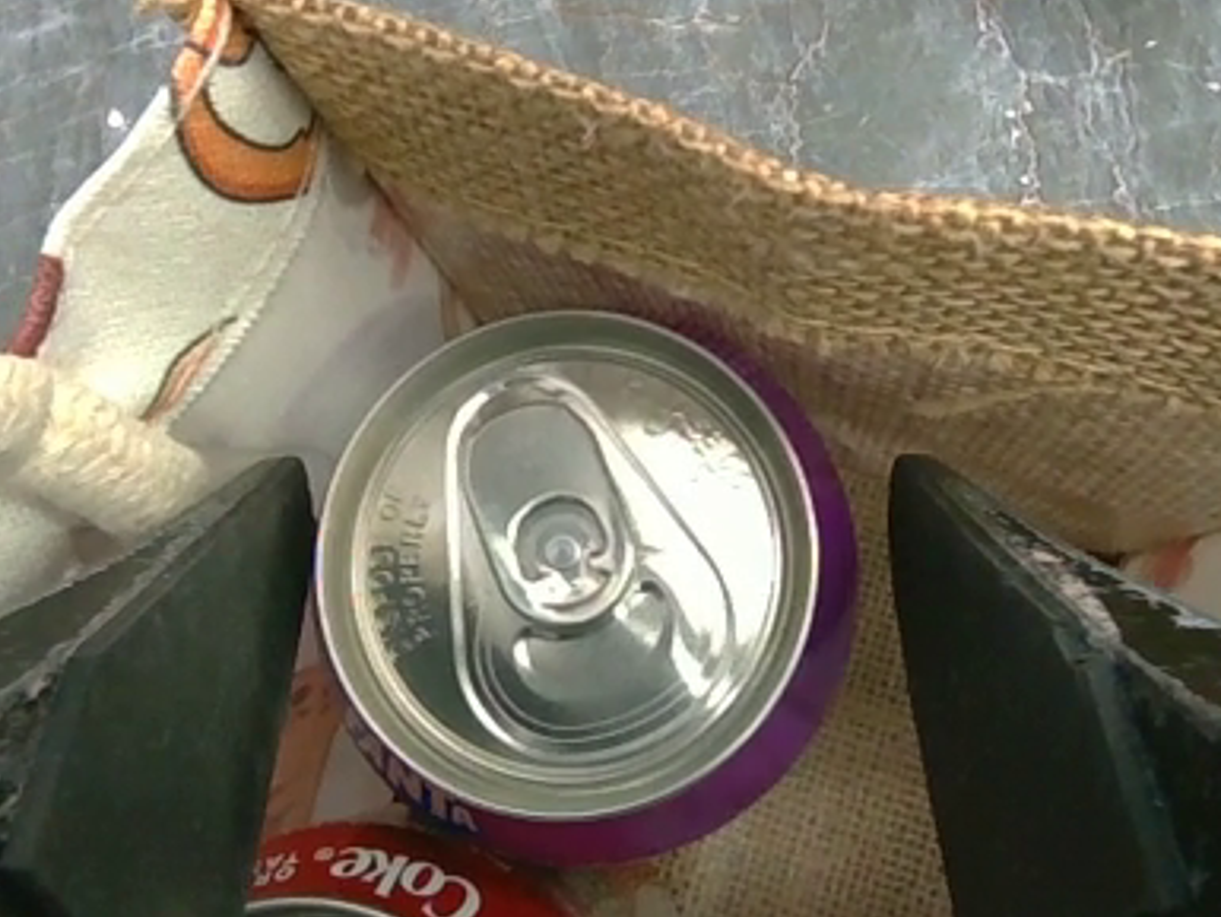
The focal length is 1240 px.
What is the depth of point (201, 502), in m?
0.126
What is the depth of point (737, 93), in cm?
27.1
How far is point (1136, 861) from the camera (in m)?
0.079
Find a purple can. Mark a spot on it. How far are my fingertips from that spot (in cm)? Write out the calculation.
Where the fingertips would meet: at (595, 484), depth ≈ 14.9 cm
Purple can: at (585, 572), depth ≈ 12.8 cm
Ahead = object depth - fingertip depth = 12.8 - 14.9 = -2.1 cm
Right of the fingertips ≈ -0.1 cm
Down from the fingertips ≈ 0.6 cm
Straight-line distance = √(ahead² + right² + down²) = √((-2.1)² + (-0.1)² + 0.6²) = 2.2 cm
